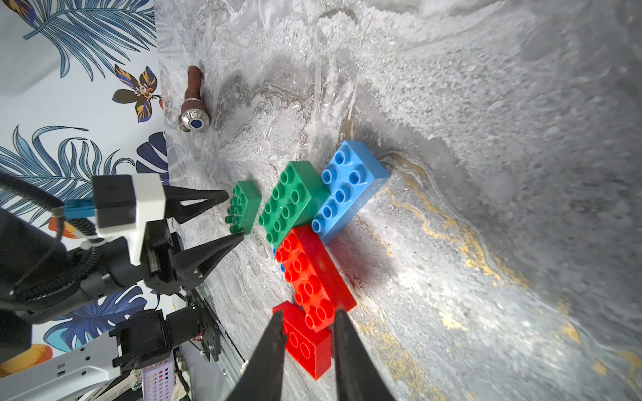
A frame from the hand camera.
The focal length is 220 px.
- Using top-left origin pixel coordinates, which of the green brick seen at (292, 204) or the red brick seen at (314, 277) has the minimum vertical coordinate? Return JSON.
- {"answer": "the green brick"}
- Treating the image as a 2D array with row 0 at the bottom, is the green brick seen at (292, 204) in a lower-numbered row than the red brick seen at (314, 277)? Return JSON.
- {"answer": "no"}
